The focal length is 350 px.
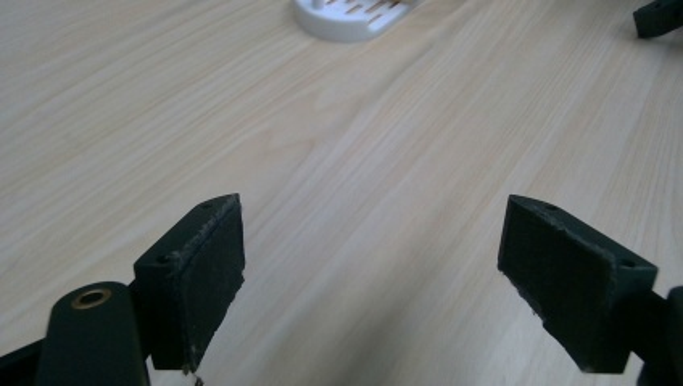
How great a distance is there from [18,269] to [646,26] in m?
0.37

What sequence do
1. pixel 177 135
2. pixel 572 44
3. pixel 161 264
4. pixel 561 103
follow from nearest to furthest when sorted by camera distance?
pixel 161 264
pixel 177 135
pixel 561 103
pixel 572 44

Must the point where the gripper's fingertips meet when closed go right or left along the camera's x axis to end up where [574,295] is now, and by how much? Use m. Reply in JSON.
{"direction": "right", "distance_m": 0.038}

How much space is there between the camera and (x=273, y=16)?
0.24 m

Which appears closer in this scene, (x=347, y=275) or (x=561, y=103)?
(x=347, y=275)

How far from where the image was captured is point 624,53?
0.23 meters

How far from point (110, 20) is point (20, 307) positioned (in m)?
0.19

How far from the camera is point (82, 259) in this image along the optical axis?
5.64 inches

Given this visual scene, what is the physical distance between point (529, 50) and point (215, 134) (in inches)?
8.17

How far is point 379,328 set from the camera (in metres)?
0.13

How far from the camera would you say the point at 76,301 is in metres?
0.06

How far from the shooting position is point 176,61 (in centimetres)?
21.1

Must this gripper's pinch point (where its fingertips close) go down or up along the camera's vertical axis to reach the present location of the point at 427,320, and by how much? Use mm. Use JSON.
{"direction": "down", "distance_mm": 43}

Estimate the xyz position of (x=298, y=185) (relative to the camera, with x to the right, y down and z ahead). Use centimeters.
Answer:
(-1.9, -0.3, 16.6)

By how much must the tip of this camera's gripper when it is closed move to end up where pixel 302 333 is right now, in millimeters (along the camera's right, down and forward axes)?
(-25, 47, 18)

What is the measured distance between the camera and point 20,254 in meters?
0.14

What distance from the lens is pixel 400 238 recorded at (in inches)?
6.03

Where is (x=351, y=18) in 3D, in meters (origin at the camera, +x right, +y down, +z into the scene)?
(0.008, -0.110, 0.219)

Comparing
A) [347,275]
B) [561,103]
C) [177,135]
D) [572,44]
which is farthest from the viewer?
[572,44]

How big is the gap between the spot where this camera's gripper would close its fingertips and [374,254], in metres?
0.04

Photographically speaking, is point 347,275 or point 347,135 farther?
point 347,135

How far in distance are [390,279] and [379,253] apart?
1.2cm

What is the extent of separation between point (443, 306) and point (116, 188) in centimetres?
15.5

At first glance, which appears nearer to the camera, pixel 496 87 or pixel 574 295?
pixel 574 295

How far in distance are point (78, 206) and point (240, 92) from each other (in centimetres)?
9.8

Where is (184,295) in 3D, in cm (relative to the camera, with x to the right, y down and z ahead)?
(-2.9, 1.9, 6.6)

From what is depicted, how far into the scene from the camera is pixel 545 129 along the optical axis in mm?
192
